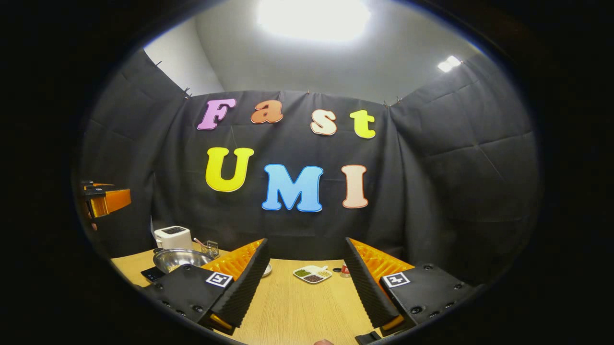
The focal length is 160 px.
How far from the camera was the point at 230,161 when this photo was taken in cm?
88.5

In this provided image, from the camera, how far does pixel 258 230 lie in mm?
832

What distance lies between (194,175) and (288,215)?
688 millimetres

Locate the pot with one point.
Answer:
(180, 258)

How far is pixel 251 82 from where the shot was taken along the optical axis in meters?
2.14

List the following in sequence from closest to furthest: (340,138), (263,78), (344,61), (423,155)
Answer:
1. (423,155)
2. (340,138)
3. (344,61)
4. (263,78)

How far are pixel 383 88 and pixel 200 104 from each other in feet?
8.97

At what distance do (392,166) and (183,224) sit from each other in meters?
1.51

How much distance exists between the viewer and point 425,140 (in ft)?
2.27

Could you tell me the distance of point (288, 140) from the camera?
979mm

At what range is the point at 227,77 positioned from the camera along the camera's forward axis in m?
1.88

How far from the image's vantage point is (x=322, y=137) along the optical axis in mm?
1012

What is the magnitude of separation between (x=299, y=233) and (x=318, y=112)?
37.84 inches

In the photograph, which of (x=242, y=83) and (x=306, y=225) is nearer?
(x=306, y=225)

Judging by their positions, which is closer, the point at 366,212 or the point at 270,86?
the point at 366,212

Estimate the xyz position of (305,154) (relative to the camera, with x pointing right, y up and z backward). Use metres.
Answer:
(-0.017, 0.160, -0.968)

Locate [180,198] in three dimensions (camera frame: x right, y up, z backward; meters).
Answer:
(-0.853, -0.170, -0.759)

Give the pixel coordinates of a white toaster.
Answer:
(172, 236)

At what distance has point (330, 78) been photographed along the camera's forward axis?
2065 millimetres
